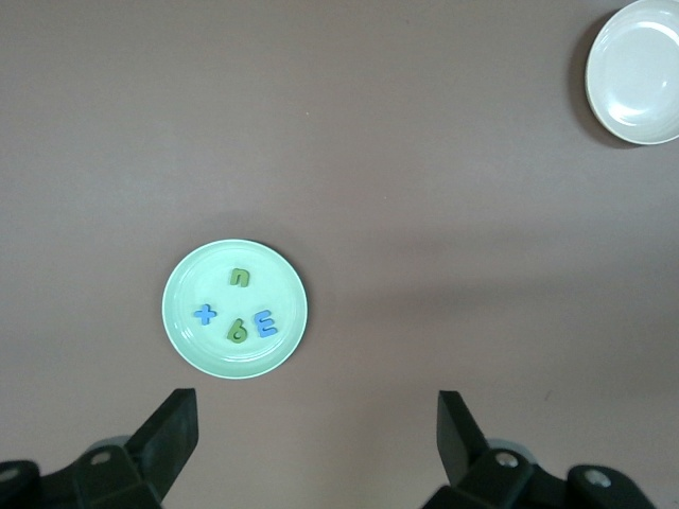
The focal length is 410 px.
The plate at pixel (234, 297) on the left side of the tool?
Yes.
If the hand keeps moving straight where it points, how far until the fingertips are level with the plate at pixel (234, 297) (centimeters)?
The plate at pixel (234, 297) is 42.4 cm ahead.
